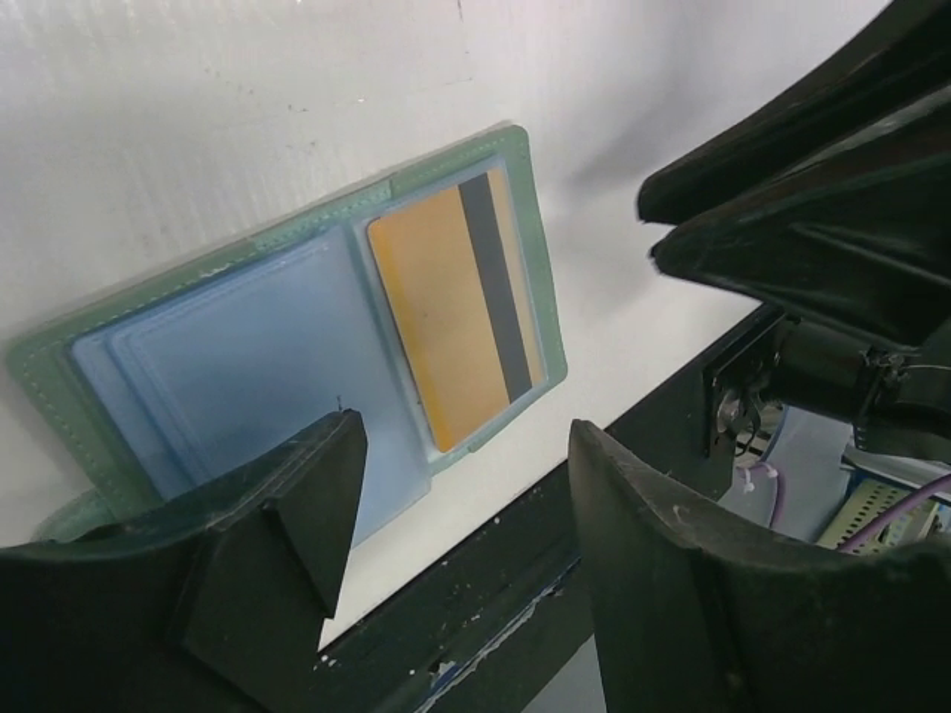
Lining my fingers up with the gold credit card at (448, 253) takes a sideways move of three millimetres to the left.
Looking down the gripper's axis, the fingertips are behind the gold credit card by sixty-four millimetres.
